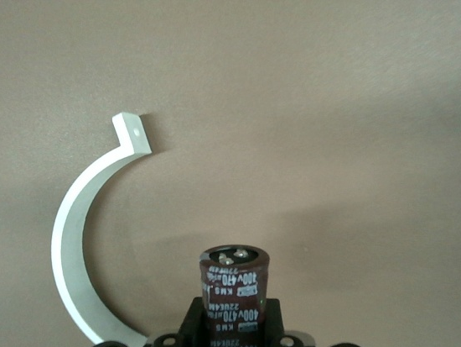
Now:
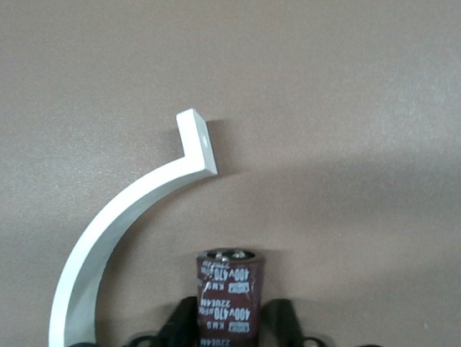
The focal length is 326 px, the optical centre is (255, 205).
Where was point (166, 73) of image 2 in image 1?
[107, 81]
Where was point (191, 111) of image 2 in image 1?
[120, 114]
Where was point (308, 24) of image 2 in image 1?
[205, 36]
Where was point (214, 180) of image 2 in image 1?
[151, 156]
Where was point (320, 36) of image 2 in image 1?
[215, 45]
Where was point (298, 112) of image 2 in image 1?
[204, 103]
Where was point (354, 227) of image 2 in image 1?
[252, 183]
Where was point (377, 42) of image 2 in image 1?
[257, 46]
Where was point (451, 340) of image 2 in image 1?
[325, 257]
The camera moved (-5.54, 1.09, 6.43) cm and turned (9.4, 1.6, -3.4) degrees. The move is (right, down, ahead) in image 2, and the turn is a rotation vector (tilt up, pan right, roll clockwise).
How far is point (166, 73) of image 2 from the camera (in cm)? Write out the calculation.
In image 1: (107, 81)
Lens distortion: small
Without the rotation = (107, 81) rotated by (-9.4, -1.6, 3.4) degrees = (109, 130)
Disparity in x = 109 − 166 = -57 px
Pixels from centre = 109 − 255 = -146 px
Depth = (focal length × move right − pixels from centre × move ahead) / disparity = (326 × (-5.54) − (-146) × 6.43) / (-57) = (-1806.04 − (-938.78)) / (-57) = -867.26 / (-57) = 15.2 cm
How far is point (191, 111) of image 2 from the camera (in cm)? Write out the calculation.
In image 1: (120, 114)
Lens distortion: small
Without the rotation = (120, 114) rotated by (-9.4, -1.6, 3.4) degrees = (118, 161)
Disparity in x = 118 − 191 = -73 px
Pixels from centre = 118 − 255 = -137 px
Depth = (focal length × move right − pixels from centre × move ahead) / disparity = (326 × (-5.54) − (-137) × 6.43) / (-73) = (-1806.04 − (-880.91)) / (-73) = -925.13 / (-73) = 12.7 cm
